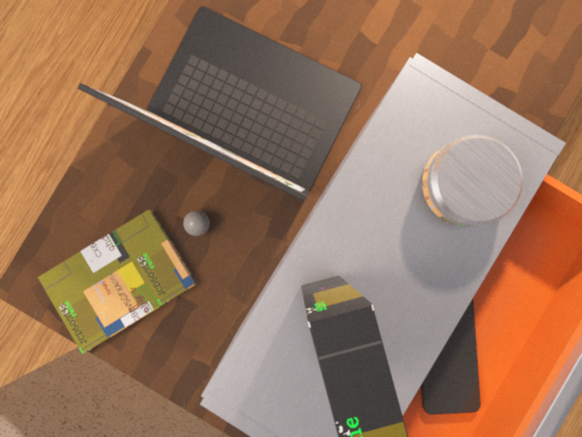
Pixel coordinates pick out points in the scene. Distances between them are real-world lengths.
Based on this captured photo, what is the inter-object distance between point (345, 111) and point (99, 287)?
0.515 meters

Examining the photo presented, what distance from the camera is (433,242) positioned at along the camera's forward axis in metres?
0.402

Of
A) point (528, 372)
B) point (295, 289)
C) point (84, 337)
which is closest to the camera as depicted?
point (295, 289)

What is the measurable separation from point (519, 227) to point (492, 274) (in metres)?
0.067

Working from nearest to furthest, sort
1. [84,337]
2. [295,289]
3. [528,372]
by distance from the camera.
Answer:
1. [295,289]
2. [528,372]
3. [84,337]

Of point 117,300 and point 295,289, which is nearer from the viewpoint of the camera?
point 295,289

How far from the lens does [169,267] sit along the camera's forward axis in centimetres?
67.9

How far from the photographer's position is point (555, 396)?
414 mm

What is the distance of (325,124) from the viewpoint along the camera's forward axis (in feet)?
2.277

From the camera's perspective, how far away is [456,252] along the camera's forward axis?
0.402 metres

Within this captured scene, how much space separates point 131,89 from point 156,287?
35.0 cm

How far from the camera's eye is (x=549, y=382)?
426 mm

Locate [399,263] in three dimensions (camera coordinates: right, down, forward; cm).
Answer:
(10.9, 4.5, 40.2)

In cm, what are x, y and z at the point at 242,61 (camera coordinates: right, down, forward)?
(-8.4, -27.3, 69.9)

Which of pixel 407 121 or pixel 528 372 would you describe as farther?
pixel 528 372

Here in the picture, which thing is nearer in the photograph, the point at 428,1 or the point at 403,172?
the point at 403,172

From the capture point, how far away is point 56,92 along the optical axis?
5.432ft

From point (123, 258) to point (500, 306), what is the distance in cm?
57.2

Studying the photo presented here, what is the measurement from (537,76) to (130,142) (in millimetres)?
727

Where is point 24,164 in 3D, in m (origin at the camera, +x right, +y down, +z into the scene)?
(-1.091, -0.219, 1.644)

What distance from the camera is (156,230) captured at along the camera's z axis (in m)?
0.681

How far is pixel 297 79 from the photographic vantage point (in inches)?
27.45

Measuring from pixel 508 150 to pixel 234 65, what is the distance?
48.7 cm
